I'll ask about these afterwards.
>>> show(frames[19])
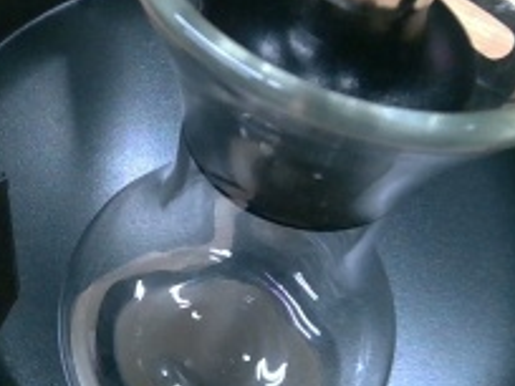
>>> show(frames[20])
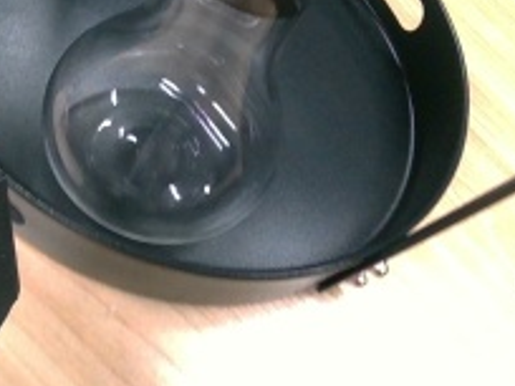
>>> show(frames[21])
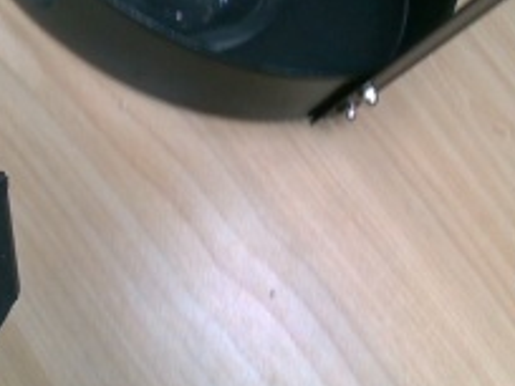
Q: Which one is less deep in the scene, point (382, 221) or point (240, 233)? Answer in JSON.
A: {"estimate": "point (240, 233)"}
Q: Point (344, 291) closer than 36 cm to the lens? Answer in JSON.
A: {"estimate": true}
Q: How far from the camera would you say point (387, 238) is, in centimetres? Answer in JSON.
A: {"estimate_cm": 24.9}
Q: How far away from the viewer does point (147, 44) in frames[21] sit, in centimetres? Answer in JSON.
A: {"estimate_cm": 18.4}
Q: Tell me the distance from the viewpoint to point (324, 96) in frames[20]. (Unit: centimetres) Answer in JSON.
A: {"estimate_cm": 27.9}
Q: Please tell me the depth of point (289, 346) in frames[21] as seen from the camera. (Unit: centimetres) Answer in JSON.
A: {"estimate_cm": 20.9}
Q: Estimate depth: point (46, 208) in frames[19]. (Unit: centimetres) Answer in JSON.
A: {"estimate_cm": 19.0}
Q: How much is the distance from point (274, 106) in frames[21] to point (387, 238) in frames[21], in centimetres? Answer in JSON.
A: {"estimate_cm": 7.9}
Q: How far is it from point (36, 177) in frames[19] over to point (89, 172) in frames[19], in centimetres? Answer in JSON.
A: {"estimate_cm": 1.9}
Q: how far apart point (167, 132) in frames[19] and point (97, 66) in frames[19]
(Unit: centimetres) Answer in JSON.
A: {"estimate_cm": 4.5}
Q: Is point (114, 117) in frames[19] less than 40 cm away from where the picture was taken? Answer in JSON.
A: {"estimate": true}
